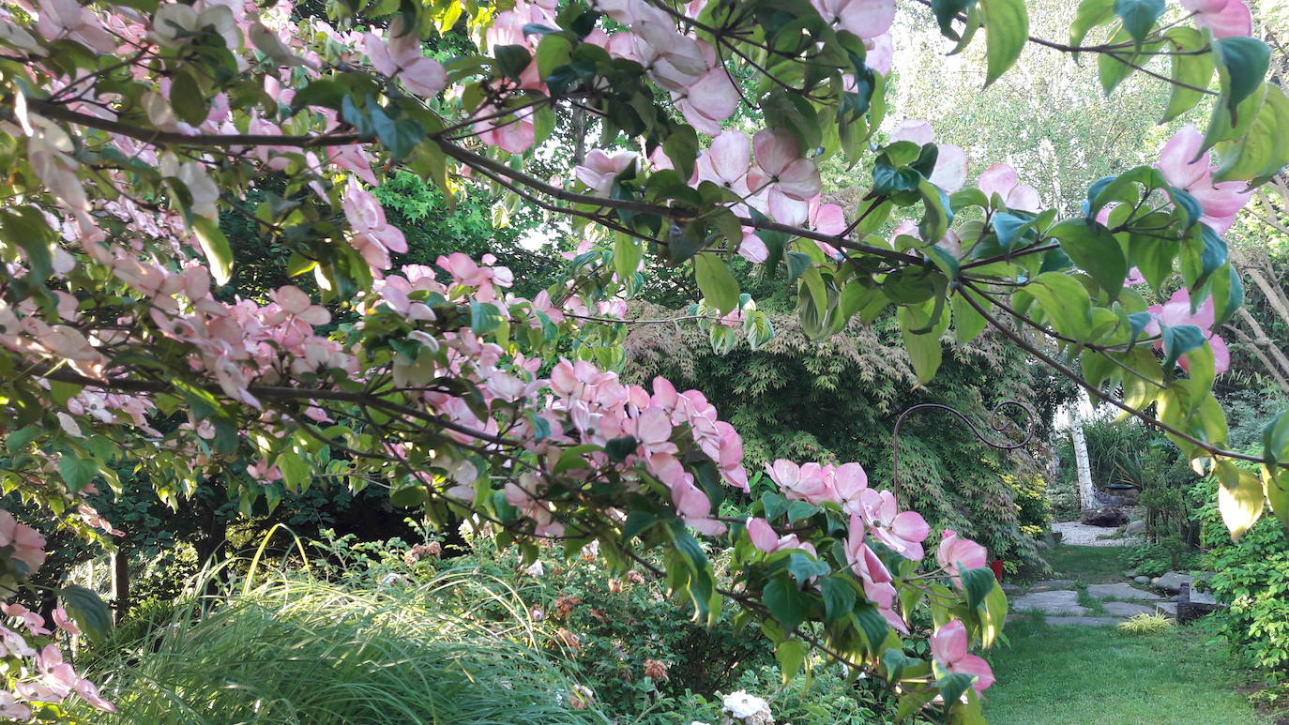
depth to the pink dogwood flower located at x=871, y=575:
91cm.
camera depth of the green leaf located at x=1186, y=69:
88cm.
true distance the pink dogwood flower located at x=871, y=575 to the green leaf located at x=1186, y=69:
44cm.
measured distance the surface at x=201, y=49 to the surface at x=597, y=267:
47cm.
